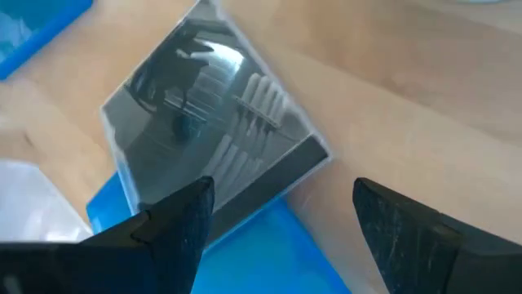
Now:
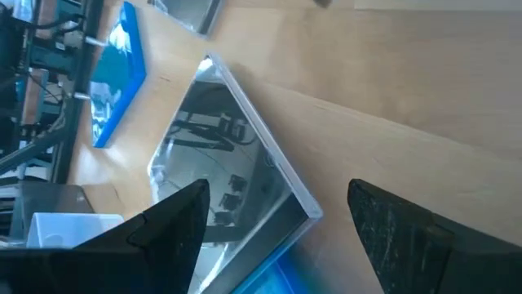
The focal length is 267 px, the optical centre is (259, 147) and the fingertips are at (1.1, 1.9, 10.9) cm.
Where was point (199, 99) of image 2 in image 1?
[186, 41]
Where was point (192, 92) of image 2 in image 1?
[178, 33]
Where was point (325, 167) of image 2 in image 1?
[323, 123]
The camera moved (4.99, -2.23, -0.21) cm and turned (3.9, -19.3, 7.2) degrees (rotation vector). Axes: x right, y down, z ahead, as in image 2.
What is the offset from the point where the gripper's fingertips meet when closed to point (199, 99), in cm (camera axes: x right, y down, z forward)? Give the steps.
In image 1: (186, 41)
Lens distortion: small
With the camera's turn undone = (186, 41) rotated by (-3.9, 19.3, -7.2) degrees = (267, 69)
Parallax in x = 267 - 199 = 68 px
Pixels from centre = 267 - 259 = 8 px
Depth = (focal length · move right - pixels from centre · move ahead) / parallax = (267 · 4.99 - 8 · (-0.21)) / 68 = (1332.33 - (-1.68)) / 68 = 1334.01 / 68 = 19.6 cm
Right of the camera = (x - centre x) · depth / focal length = (199 - 259) · 19.6 / 267 = -4.4 cm
Down from the camera = (y - centre y) · depth / focal length = (99 - 147) · 19.6 / 267 = -3.5 cm
Offset = (right, down, depth) - fingertips = (-4.4, -3.5, 19.6) - (1.1, 1.9, 10.9) = (-5.5, -5.4, 8.7) cm
Between the fingers? no
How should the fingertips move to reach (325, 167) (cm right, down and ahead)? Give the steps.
In image 1: (323, 123)
Lens distortion: small
With the camera's turn undone = (323, 123) rotated by (-3.9, 19.3, -7.2) degrees = (427, 124)
Parallax in x = 427 - 325 = 102 px
Pixels from centre = 427 - 259 = 168 px
Depth = (focal length · move right - pixels from centre · move ahead) / parallax = (267 · 4.99 - 168 · (-0.21)) / 102 = (1332.33 - (-35.28)) / 102 = 1367.61 / 102 = 13.4 cm
Right of the camera = (x - centre x) · depth / focal length = (325 - 259) · 13.4 / 267 = 3.3 cm
Down from the camera = (y - centre y) · depth / focal length = (167 - 147) · 13.4 / 267 = 1.0 cm
Offset = (right, down, depth) - fingertips = (3.3, 1.0, 13.4) - (1.1, 1.9, 10.9) = (2.2, -0.9, 2.5) cm
Between the fingers? no
